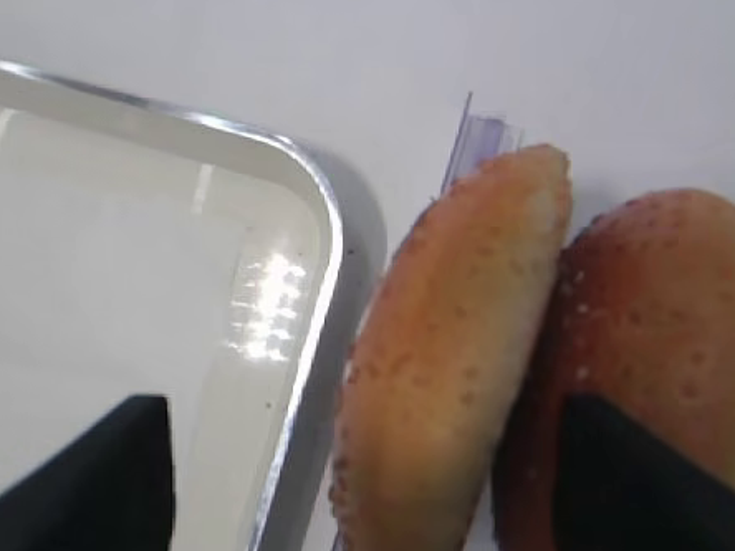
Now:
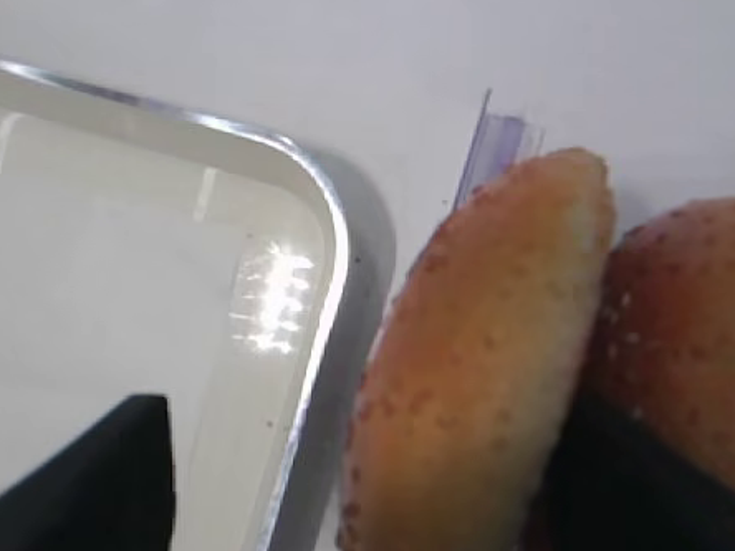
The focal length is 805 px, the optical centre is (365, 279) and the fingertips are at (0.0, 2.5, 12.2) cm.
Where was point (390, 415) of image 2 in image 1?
[375, 377]
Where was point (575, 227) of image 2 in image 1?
[536, 213]
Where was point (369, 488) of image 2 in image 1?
[356, 442]
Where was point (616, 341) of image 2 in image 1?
[569, 312]
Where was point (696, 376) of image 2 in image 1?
[632, 338]
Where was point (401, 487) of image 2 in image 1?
[384, 438]
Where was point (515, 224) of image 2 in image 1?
[485, 210]
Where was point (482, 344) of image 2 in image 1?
[454, 314]
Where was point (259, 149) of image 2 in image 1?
[259, 148]
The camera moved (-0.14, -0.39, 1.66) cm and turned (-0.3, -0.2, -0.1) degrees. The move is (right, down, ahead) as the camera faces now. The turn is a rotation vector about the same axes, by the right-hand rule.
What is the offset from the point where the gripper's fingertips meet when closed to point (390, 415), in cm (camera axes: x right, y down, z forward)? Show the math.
In image 1: (375, 377)
Lens distortion: small
Without the rotation = (375, 377) rotated by (0.3, 0.2, 0.1) degrees = (378, 373)
Parallax in y = 373 - 415 = -42 px
Pixels from centre = 373 - 279 = 94 px
Depth = (focal length × move down - pixels from centre × move ahead) / parallax = (805 × (-0.39) - 94 × 1.66) / (-42) = (-313.95 - 156.04) / (-42) = -469.99 / (-42) = 11.2 cm
Right of the camera = (x - centre x) × depth / focal length = (390 - 365) × 11.2 / 805 = 0.3 cm
Down from the camera = (y - centre y) × depth / focal length = (415 - 279) × 11.2 / 805 = 1.9 cm
From the fingertips = (right, down, depth) - fingertips = (0.3, 1.9, 11.2) - (0.0, 2.5, 12.2) = (0.3, -0.6, -1.0) cm
Would closing now pinch that exact spot? yes
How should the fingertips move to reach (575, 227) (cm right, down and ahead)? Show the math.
In image 1: (536, 213)
Lens distortion: small
Without the rotation = (536, 213) rotated by (0.3, 0.2, 0.1) degrees = (539, 209)
Parallax in x = 539 - 575 = -36 px
Pixels from centre = 539 - 365 = 174 px
Depth = (focal length × move right - pixels from centre × move ahead) / parallax = (805 × (-0.14) - 174 × 1.66) / (-36) = (-112.7 - 288.84) / (-36) = -401.54 / (-36) = 11.2 cm
Right of the camera = (x - centre x) × depth / focal length = (575 - 365) × 11.2 / 805 = 2.9 cm
Down from the camera = (y - centre y) × depth / focal length = (227 - 279) × 11.2 / 805 = -0.7 cm
From the fingertips = (right, down, depth) - fingertips = (2.9, -0.7, 11.2) - (0.0, 2.5, 12.2) = (2.9, -3.2, -1.0) cm
Would closing now pinch that exact spot? no
